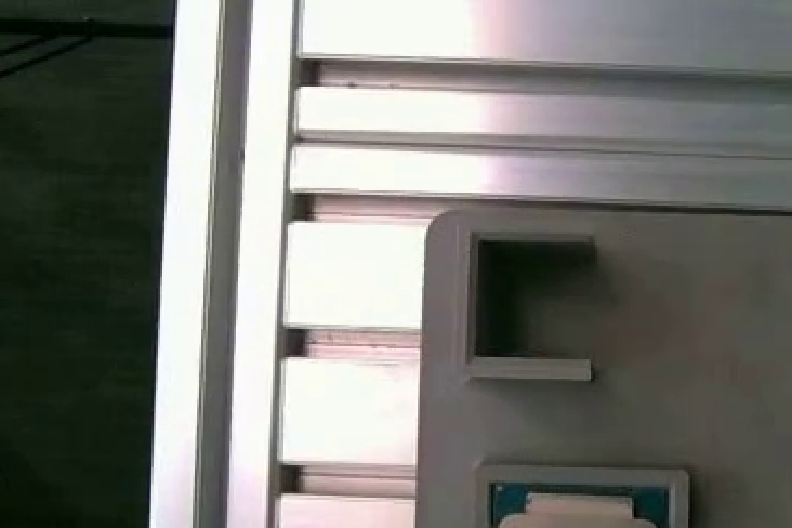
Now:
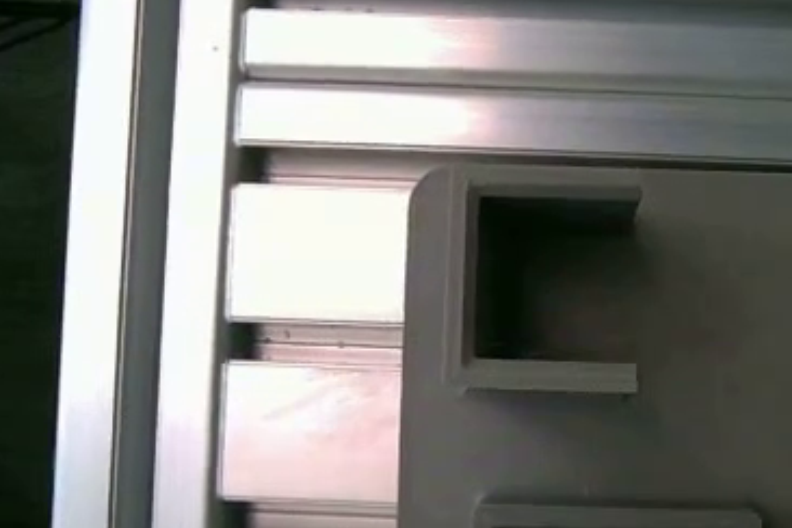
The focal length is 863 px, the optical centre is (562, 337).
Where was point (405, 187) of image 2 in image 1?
[422, 223]
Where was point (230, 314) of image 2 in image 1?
[287, 323]
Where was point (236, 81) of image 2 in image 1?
[292, 142]
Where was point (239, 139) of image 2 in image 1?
[293, 188]
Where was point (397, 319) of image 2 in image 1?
[416, 326]
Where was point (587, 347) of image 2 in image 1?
[561, 347]
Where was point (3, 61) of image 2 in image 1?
[27, 74]
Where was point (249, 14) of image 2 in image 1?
[301, 90]
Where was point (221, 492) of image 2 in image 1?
[282, 458]
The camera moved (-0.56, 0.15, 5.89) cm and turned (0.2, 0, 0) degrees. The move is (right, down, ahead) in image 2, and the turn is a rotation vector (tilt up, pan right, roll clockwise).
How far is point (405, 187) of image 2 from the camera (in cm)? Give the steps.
Same point in image 1: (422, 223)
Lens distortion: small
With the camera's turn undone = (422, 223) rotated by (-0.2, 0, 0) degrees = (422, 226)
Shift in y = 226 - 187 = 39 px
Pixels from centre = 226 - 337 = -111 px
Depth = (focal length * move down - pixels from centre * move ahead) / shift = (863 * 0.15 - (-111) * 5.89) / 39 = (129.45 - (-653.79)) / 39 = 783.24 / 39 = 20.1 cm
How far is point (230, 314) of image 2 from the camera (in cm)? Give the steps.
Same point in image 1: (287, 323)
Lens distortion: small
With the camera's turn undone = (287, 323) rotated by (-0.2, 0, 0) degrees = (287, 326)
Shift in x = 287 - 230 = 57 px
Pixels from centre = 287 - 562 = -275 px
Depth = (focal length * move right - pixels from centre * move ahead) / shift = (863 * (-0.56) - (-275) * 5.89) / 57 = (-483.28 - (-1619.75)) / 57 = 1136.47 / 57 = 19.9 cm
